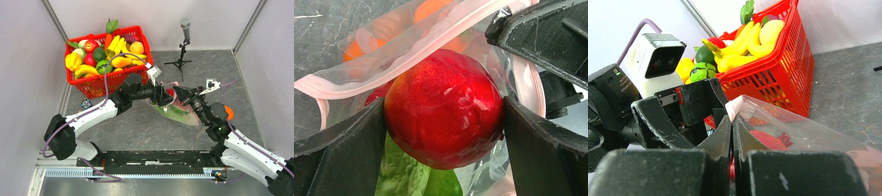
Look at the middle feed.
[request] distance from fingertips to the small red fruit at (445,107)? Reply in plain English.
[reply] The fingertips are 0.035 m from the small red fruit at (445,107).
